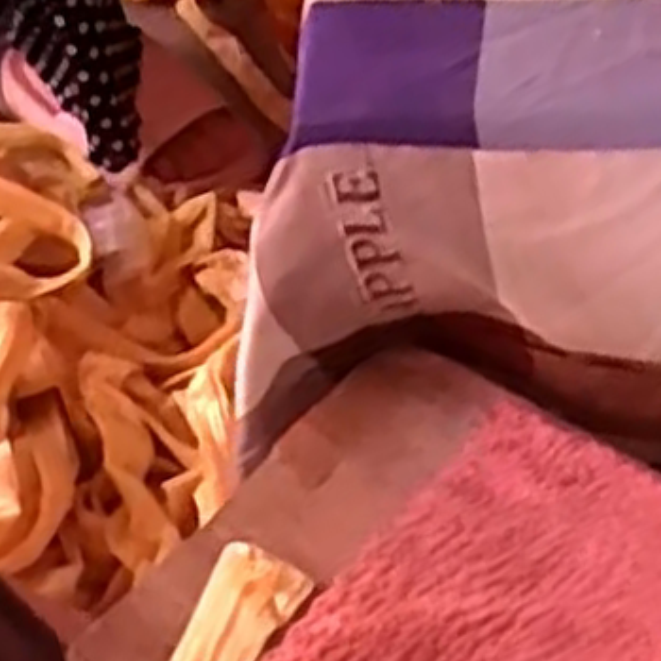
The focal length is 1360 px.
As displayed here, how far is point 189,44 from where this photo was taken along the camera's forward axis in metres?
1.212

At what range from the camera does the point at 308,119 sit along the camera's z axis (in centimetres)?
42.9

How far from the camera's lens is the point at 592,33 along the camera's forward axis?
446mm

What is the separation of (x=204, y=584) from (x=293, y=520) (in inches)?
1.46

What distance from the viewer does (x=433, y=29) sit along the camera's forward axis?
1.506 feet

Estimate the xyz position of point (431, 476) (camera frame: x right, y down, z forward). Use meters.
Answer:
(0.033, 0.048, 0.442)

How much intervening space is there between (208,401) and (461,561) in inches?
13.99

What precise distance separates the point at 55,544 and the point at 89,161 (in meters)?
0.321

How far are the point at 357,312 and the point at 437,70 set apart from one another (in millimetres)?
85

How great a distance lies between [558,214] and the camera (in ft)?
1.405

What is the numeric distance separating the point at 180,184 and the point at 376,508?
0.624m

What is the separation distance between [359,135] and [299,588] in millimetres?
142

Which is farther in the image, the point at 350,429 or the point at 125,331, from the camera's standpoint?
the point at 125,331

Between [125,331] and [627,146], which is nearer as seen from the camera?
[627,146]

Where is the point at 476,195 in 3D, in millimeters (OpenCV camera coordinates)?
(47, -43, 430)

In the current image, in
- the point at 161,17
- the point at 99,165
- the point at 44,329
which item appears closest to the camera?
the point at 44,329

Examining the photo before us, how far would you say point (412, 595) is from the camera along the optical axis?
1.347 feet

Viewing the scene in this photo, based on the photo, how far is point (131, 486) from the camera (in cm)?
76.2

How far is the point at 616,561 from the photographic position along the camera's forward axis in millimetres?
411

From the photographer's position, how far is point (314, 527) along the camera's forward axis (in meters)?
0.444

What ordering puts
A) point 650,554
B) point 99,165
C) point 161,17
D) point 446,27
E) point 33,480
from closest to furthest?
point 650,554, point 446,27, point 33,480, point 99,165, point 161,17

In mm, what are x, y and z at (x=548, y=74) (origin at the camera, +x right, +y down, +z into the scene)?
(70, -83, 435)

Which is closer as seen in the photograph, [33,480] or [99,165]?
[33,480]
